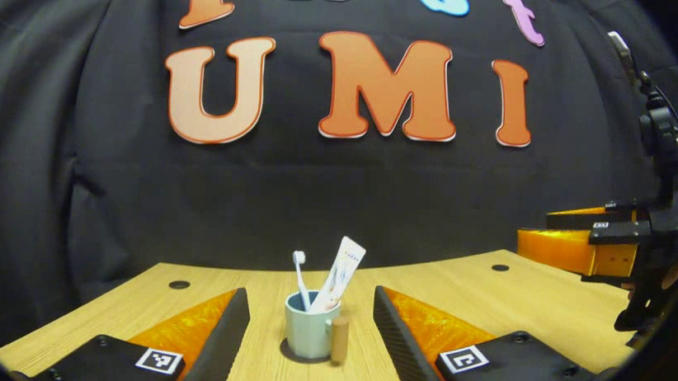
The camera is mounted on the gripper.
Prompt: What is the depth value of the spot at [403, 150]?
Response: 677 millimeters

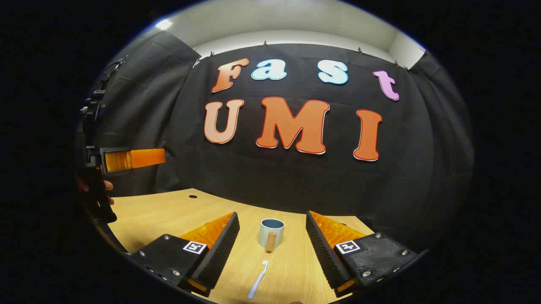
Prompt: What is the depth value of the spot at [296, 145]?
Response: 623 millimeters

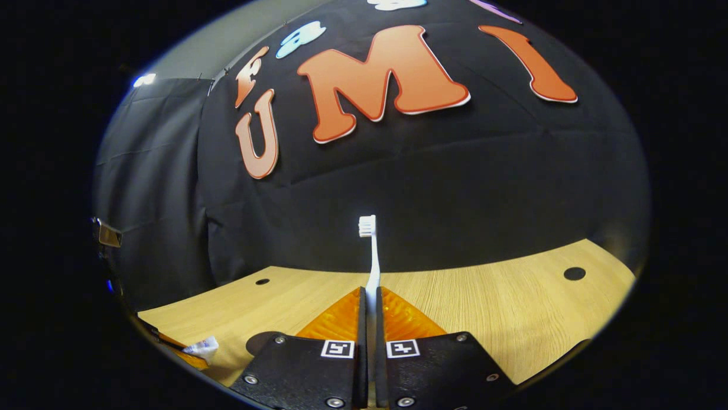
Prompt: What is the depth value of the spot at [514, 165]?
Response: 249 millimeters

